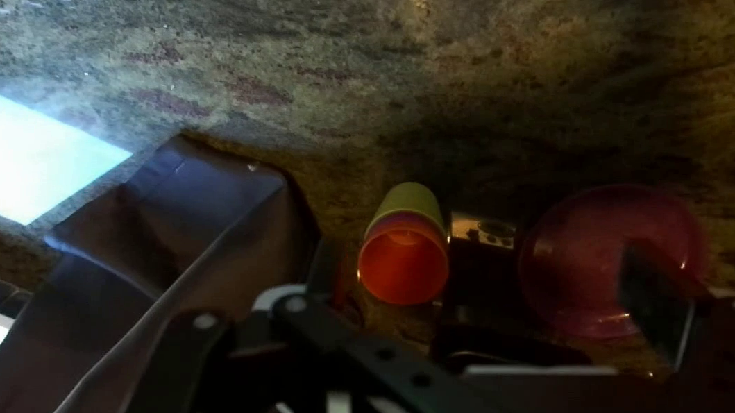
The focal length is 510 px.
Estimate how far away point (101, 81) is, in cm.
51.6
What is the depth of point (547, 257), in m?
0.546
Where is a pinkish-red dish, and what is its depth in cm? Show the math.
Pixel: (584, 250)
Opposite edges: (537, 315), (681, 200)
Apparent size = √((681 - 537)² + (315 - 200)²) = 184 px
Real size ≈ 18.7 cm
Depth = focal length × real size / apparent size = 510 × 18.7 / 184 = 51.8 cm
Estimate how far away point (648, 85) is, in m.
0.462
